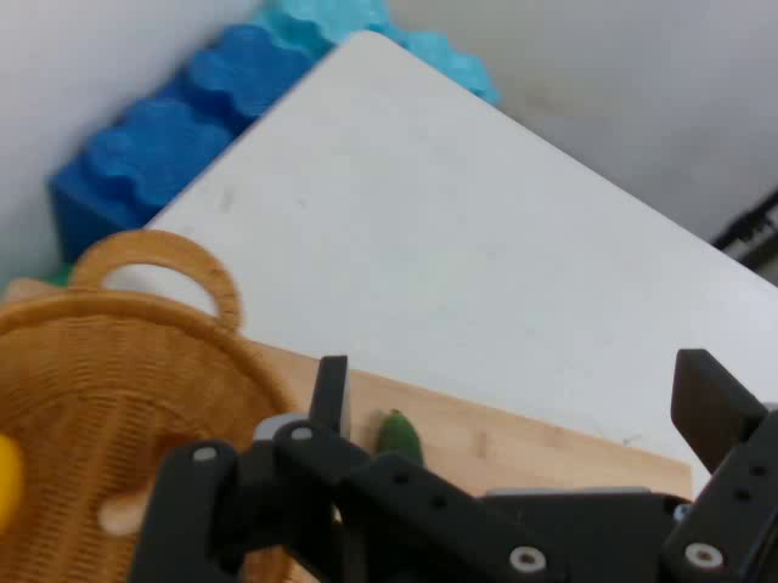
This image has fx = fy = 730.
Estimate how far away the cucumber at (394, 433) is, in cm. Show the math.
Actual size ≈ 2.9 cm
Edges: (380, 429), (420, 440)
Apparent size = √((420 - 380)² + (440 - 429)²) = 41 px
Depth = focal length × actual size / apparent size = 730 × 2.9 / 41 = 51.6 cm
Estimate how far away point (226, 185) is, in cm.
63.3
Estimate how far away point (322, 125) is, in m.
0.698
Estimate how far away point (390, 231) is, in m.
0.659
